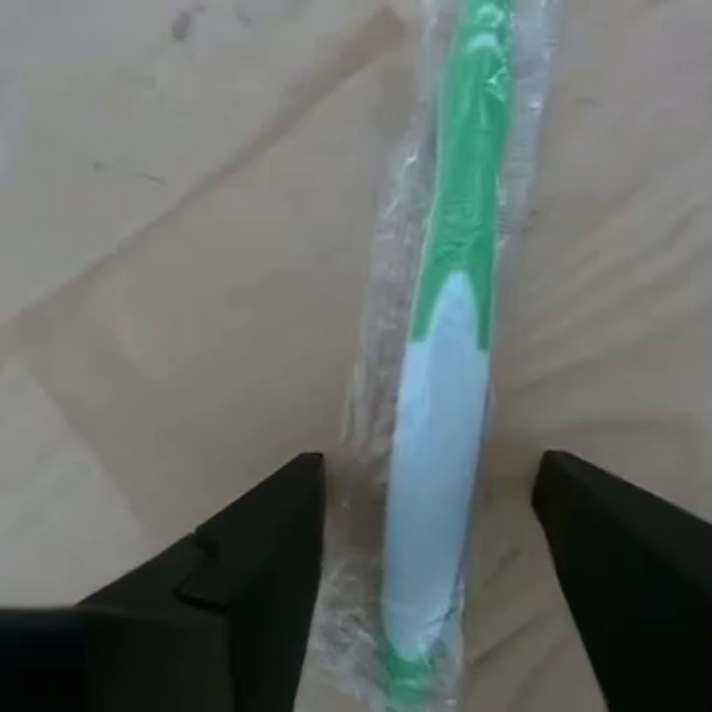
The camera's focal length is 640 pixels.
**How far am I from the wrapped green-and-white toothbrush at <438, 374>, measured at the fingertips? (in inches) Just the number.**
0.9

